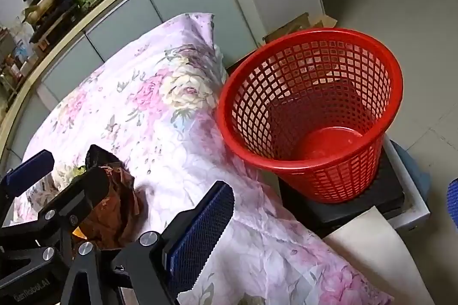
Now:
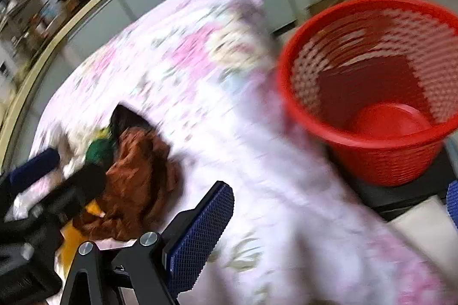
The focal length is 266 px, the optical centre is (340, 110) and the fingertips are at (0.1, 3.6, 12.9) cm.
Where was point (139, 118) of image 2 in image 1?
[110, 156]
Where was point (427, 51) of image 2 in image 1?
[354, 75]
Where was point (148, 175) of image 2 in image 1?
[118, 203]
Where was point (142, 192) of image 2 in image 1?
[115, 217]
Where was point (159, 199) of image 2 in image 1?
[129, 223]
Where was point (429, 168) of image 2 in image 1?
[373, 180]
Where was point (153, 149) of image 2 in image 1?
[121, 181]
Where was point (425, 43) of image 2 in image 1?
[352, 67]
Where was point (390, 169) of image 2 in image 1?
[333, 186]
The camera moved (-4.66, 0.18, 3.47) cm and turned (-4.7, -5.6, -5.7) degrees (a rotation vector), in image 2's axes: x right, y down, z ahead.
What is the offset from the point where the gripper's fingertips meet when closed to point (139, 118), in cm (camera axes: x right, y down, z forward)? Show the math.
Same point in image 1: (110, 156)
Lens distortion: too large to triangulate
Depth ≈ 20.0 cm
Right of the camera ≈ -19.2 cm
Down from the camera ≈ 0.8 cm
From the fingertips = (right, down, depth) - fingertips = (-19.2, 0.8, 20.0) - (0.1, 3.6, 12.9) = (-19.3, -2.8, 7.1) cm
If I closed now, would that point be between the fingertips? no
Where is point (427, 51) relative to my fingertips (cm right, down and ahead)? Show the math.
Same point in image 1: (354, 75)
Lens distortion: too large to triangulate
Depth ≈ 31.6 cm
Right of the camera ≈ 11.0 cm
Down from the camera ≈ -7.4 cm
From the fingertips = (right, down, depth) - fingertips = (11.0, -7.4, 31.6) - (0.1, 3.6, 12.9) = (10.9, -11.0, 18.7) cm
If I closed now, would that point be between the fingertips? no
